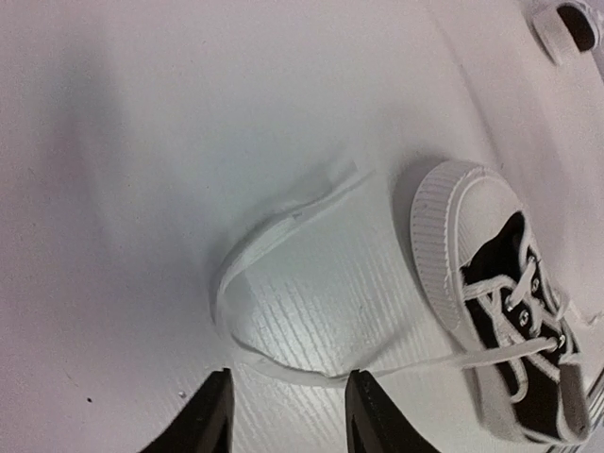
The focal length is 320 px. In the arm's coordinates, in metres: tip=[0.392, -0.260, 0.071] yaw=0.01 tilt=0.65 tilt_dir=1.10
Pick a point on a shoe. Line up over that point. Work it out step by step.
Shoe: pixel (489, 290)
Going straight down, the gripper lands at: (251, 336)
Offset right in the picture ≈ 0.121 m
Offset up in the picture ≈ 0.020 m
Picture right, in the arm's axes = (cos(yaw), sin(yaw)) = (cos(0.01), sin(0.01)) = (1.000, 0.010)
Picture up, in the arm's axes = (-sin(yaw), cos(yaw)) = (-0.010, 1.000)
Move = offset right · picture right + offset up · picture up = 0.121 · (1.000, 0.010) + 0.020 · (-0.010, 1.000) = (0.121, 0.021) m
Target = tip + move = (0.392, -0.260) + (0.121, 0.021) = (0.513, -0.239) m
Distance to move = √(0.121² + 0.021²) = 0.123 m
Lined up before the move (within 0.02 m)? 0.123 ≥ 0.02, so no
